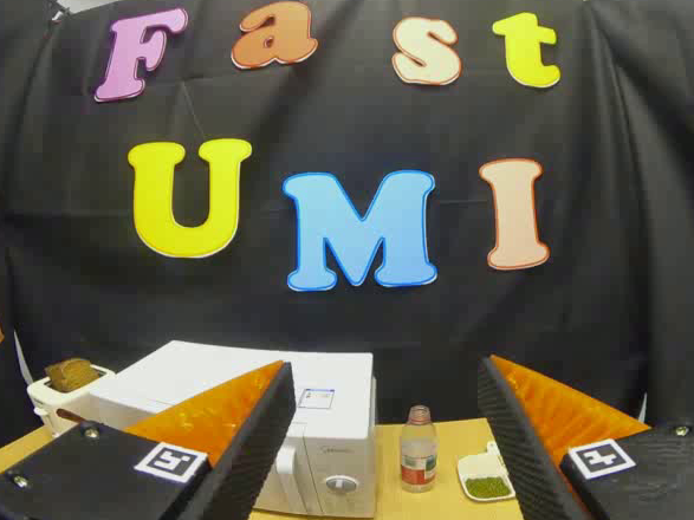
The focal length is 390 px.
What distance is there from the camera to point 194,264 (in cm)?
86.2

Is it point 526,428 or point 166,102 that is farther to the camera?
point 166,102

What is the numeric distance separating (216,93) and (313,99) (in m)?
0.25

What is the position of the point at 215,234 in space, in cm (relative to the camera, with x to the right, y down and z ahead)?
(-30.9, -6.0, 85.2)

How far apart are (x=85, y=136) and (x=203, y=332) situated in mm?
678

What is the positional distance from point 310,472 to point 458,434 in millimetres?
404

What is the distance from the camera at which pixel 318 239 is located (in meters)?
0.86

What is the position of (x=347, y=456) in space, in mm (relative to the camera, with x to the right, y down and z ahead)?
(-7, 276, 409)

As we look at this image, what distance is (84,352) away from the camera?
0.82 metres

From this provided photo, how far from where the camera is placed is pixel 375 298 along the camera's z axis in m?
0.86

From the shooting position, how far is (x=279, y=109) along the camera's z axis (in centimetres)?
82.5

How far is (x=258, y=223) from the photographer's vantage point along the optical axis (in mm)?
852

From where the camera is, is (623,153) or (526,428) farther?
(623,153)

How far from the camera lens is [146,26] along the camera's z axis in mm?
782

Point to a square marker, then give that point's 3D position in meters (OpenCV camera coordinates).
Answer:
(605, 456), at (0.059, 0.058, 0.064)

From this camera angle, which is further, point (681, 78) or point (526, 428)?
point (681, 78)

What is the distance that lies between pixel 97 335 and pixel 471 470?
93.8 centimetres

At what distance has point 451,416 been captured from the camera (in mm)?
865

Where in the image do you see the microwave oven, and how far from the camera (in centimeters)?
(323,436), 40.6 centimeters
